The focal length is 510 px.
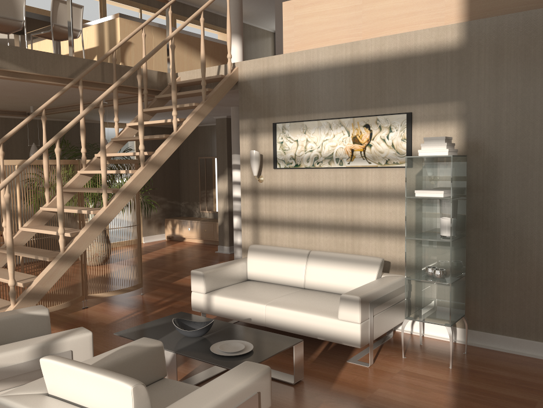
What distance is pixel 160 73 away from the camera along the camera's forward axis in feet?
20.4

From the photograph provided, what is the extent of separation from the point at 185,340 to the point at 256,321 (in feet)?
2.78

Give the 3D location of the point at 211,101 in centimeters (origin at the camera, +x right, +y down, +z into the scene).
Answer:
(-64, -108, 541)

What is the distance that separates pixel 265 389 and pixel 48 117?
7.50 metres

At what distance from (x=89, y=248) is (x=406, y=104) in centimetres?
545

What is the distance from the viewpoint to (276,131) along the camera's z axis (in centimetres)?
547

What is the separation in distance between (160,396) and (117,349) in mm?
364

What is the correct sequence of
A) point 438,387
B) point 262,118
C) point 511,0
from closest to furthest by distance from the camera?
point 438,387 → point 511,0 → point 262,118

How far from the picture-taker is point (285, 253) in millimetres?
4979

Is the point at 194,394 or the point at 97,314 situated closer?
the point at 194,394

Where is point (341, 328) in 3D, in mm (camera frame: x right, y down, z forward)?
(528, 936, 3889)

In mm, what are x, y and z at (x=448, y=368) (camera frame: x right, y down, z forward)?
(1335, 1239, 3896)

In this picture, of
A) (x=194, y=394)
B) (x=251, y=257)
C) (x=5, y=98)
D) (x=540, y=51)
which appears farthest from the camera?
(x=5, y=98)

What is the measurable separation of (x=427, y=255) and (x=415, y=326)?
78cm

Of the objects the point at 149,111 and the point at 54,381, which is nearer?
the point at 54,381

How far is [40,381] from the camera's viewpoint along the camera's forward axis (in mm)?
2352

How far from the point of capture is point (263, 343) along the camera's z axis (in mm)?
3627

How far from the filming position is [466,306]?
14.5 ft

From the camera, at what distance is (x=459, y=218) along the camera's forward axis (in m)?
3.98

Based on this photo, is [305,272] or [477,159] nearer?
[477,159]

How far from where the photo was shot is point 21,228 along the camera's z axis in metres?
4.71

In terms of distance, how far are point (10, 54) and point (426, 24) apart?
3.84 m

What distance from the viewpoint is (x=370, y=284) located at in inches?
163
